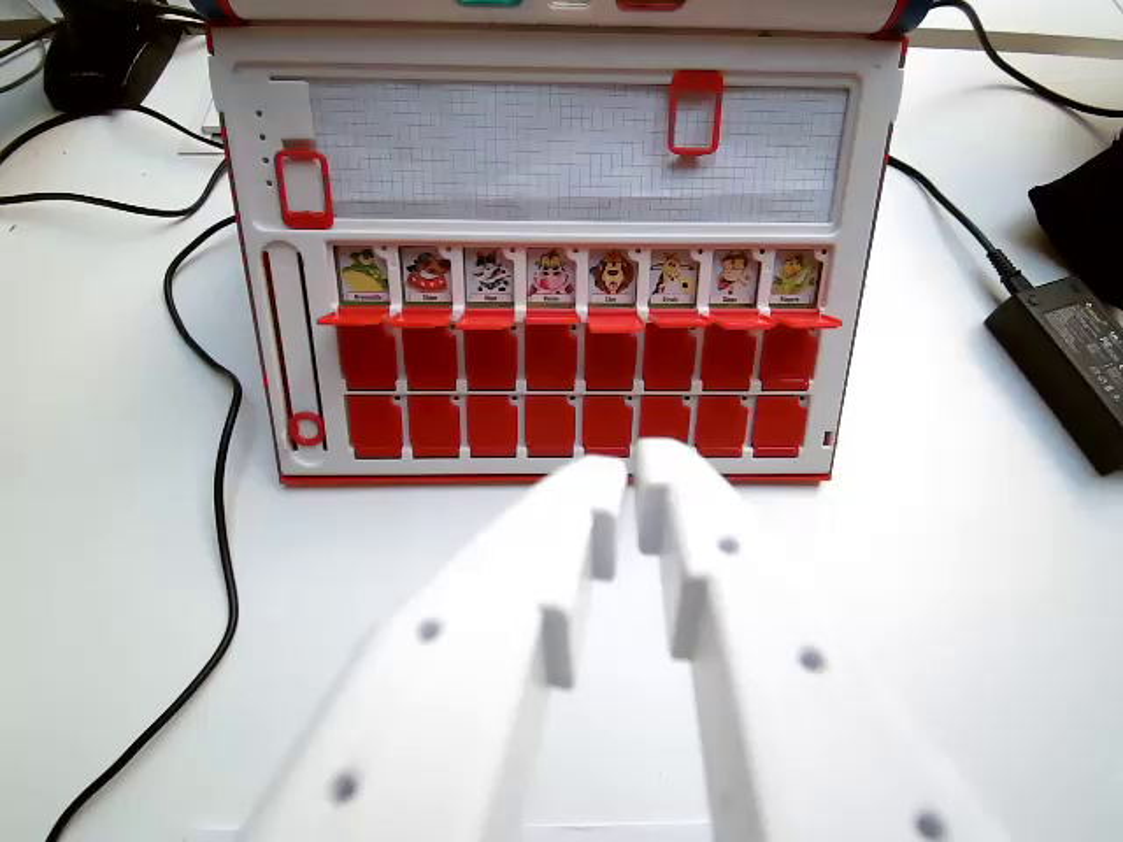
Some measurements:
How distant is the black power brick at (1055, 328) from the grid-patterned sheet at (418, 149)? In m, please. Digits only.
0.390
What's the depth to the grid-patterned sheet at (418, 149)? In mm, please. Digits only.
285
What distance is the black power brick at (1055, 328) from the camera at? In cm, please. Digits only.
37.7
